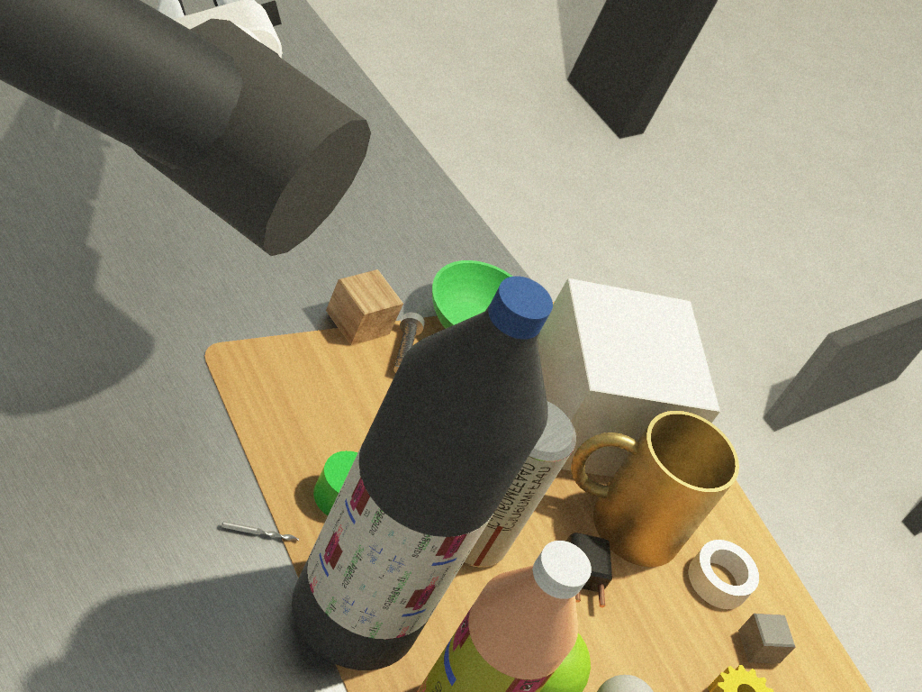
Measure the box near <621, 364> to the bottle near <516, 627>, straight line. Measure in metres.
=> The distance is about 0.305 meters.
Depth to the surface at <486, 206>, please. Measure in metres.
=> Roughly 2.722 meters.
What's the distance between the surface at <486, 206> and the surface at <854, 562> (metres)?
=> Close to 0.931 meters.
